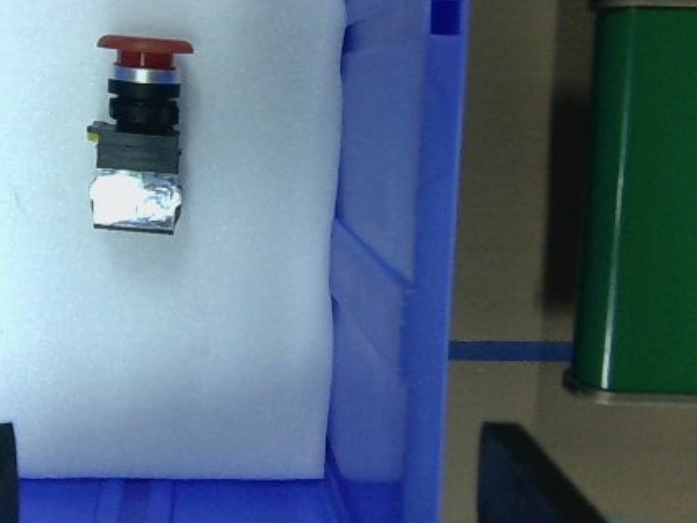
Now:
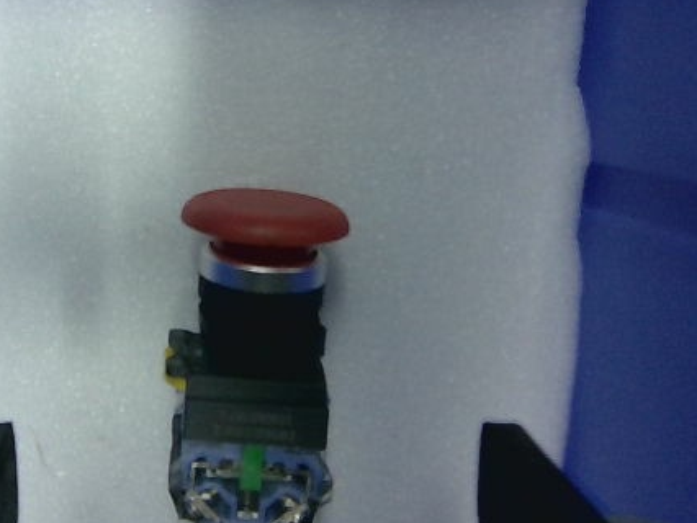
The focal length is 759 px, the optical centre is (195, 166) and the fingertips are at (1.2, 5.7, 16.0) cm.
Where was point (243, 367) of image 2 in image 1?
[131, 128]
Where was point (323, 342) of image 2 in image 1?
[177, 116]
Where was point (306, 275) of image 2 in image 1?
[168, 75]
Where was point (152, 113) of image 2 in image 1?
out of view
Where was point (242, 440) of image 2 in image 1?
[130, 168]
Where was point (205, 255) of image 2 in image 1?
[112, 66]
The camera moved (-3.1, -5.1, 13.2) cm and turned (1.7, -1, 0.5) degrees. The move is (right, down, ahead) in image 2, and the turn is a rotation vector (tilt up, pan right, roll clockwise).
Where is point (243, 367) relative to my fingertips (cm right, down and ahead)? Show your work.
In image 1: (131, 128)
Lens distortion: small
Without the rotation = (131, 128) rotated by (-1.7, 1, -0.5) degrees = (144, 151)
Shift in y = 151 - 367 = -216 px
Pixels from centre = 151 - 166 = -15 px
Depth = (focal length * move down - pixels from centre * move ahead) / shift = (759 * (-5.1) - (-15) * 13.2) / (-216) = (-3870.9 - (-198)) / (-216) = -3672.9 / (-216) = 17.0 cm
Right of the camera = (x - centre x) * depth / focal length = (243 - 195) * 17.0 / 759 = 1.1 cm
Down from the camera = (y - centre y) * depth / focal length = (367 - 166) * 17.0 / 759 = 4.5 cm
From the fingertips = (right, down, depth) - fingertips = (1.1, 4.5, 17.0) - (1.2, 5.7, 16.0) = (-0.1, -1.2, 1.0) cm
Is that point where the fingertips would close? maybe
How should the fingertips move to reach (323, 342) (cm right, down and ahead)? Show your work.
In image 1: (177, 116)
Lens distortion: small
Without the rotation = (177, 116) rotated by (-1.7, 1, -0.5) degrees = (190, 139)
Shift in y = 139 - 342 = -203 px
Pixels from centre = 139 - 166 = -27 px
Depth = (focal length * move down - pixels from centre * move ahead) / shift = (759 * (-5.1) - (-27) * 13.2) / (-203) = (-3870.9 - (-356.4)) / (-203) = -3514.5 / (-203) = 17.3 cm
Right of the camera = (x - centre x) * depth / focal length = (323 - 195) * 17.3 / 759 = 2.9 cm
Down from the camera = (y - centre y) * depth / focal length = (342 - 166) * 17.3 / 759 = 4.0 cm
From the fingertips = (right, down, depth) - fingertips = (2.9, 4.0, 17.3) - (1.2, 5.7, 16.0) = (1.7, -1.7, 1.3) cm
Is that point where the fingertips would close? maybe
